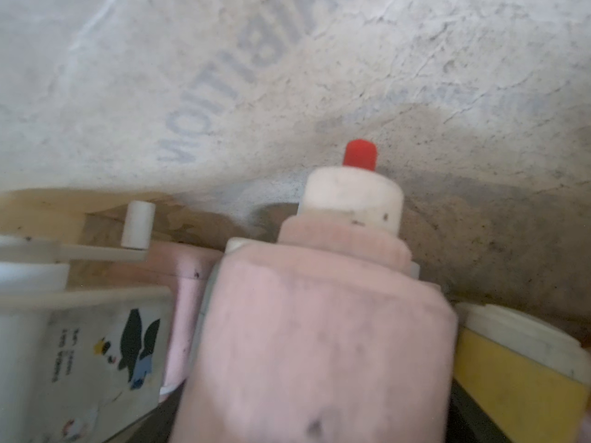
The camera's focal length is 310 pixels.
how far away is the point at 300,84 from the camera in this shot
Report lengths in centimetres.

9.0 cm

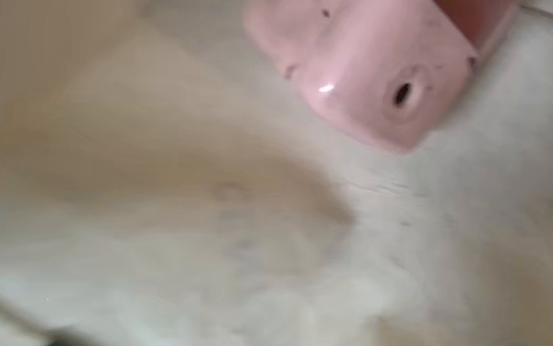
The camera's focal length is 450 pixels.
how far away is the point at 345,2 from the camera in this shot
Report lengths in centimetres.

11.7 cm

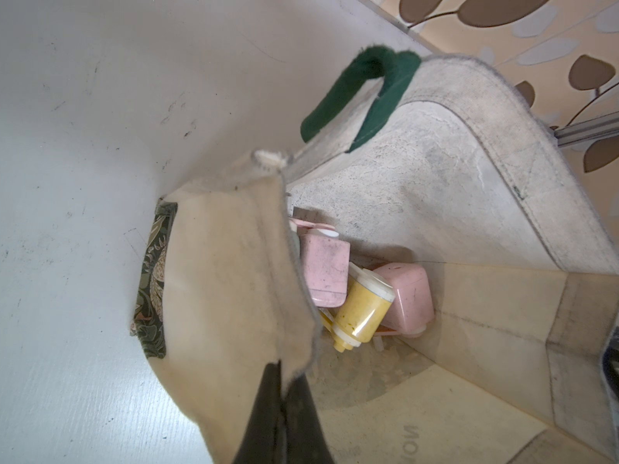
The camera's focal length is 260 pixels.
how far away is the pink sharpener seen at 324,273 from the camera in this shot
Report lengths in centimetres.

24.7 cm

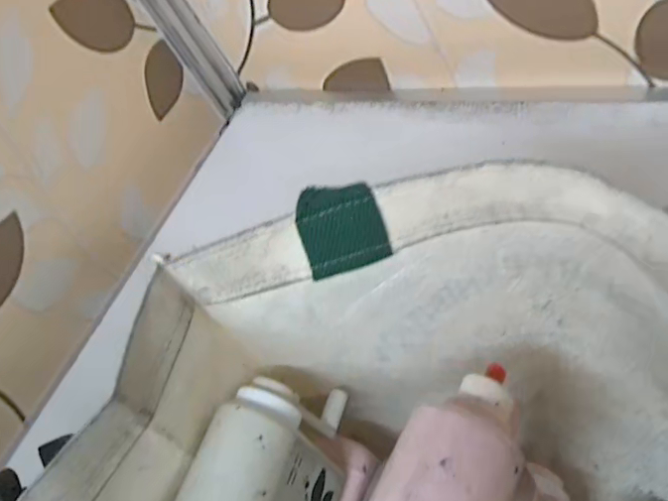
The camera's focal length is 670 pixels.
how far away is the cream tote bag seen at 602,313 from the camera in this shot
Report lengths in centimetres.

29.8 cm

